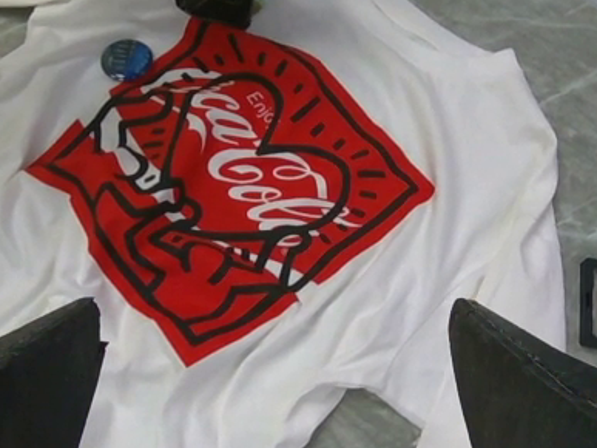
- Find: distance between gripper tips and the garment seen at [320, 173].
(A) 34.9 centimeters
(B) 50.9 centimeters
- (A) 34.9 centimeters
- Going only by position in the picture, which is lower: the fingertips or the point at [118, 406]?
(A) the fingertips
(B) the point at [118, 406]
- (B) the point at [118, 406]
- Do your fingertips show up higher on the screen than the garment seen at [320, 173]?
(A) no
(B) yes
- (A) no
